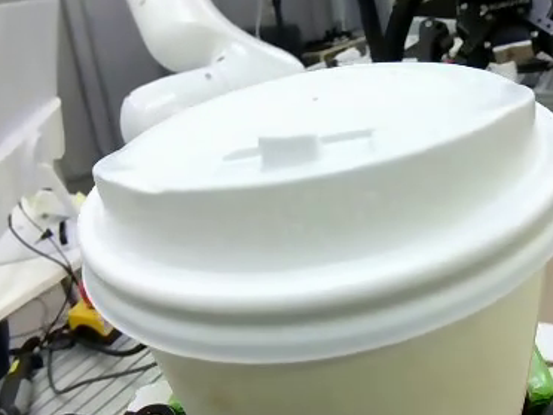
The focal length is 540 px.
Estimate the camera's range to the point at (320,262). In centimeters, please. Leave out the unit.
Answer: 6.5
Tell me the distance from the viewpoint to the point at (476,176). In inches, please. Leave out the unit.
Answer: 2.6
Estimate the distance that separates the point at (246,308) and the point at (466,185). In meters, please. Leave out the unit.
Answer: 0.031
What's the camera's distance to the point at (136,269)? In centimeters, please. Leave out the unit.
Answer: 7.4
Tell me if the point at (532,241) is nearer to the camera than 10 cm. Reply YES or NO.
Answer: YES
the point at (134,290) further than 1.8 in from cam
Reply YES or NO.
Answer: YES
